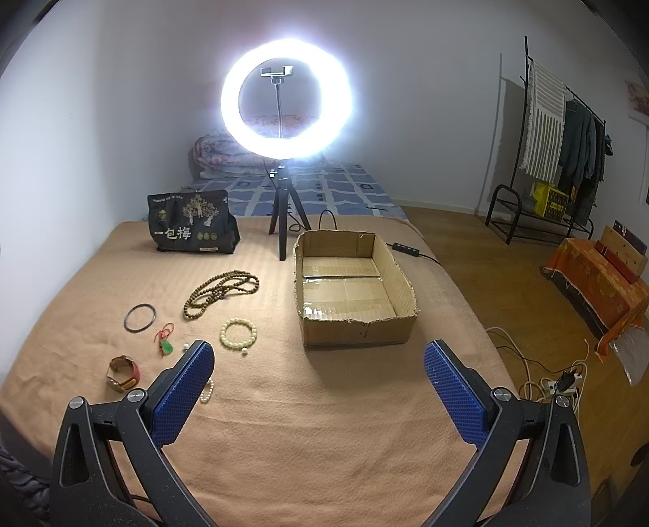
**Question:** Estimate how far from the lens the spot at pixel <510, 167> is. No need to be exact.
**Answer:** approx. 161 centimeters

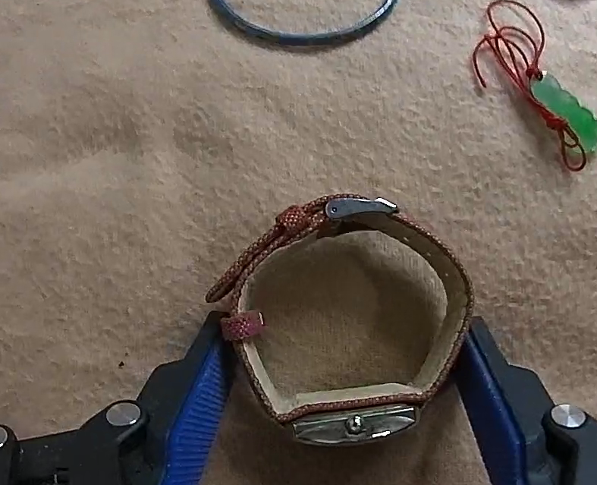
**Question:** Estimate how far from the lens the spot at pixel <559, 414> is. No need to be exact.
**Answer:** approx. 7 centimeters

